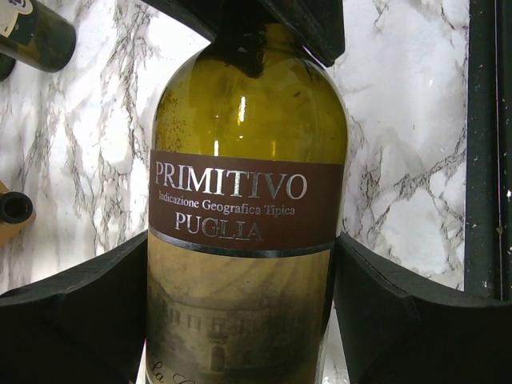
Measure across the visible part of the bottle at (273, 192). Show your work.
Real size ≈ 6.5 cm
Opposite edges: (149, 191), (341, 194)
Apparent size = √((341 - 149)² + (194 - 191)²) = 192 px
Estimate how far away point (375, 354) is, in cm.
8.8
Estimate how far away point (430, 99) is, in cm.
22.5
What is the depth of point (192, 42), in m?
0.320
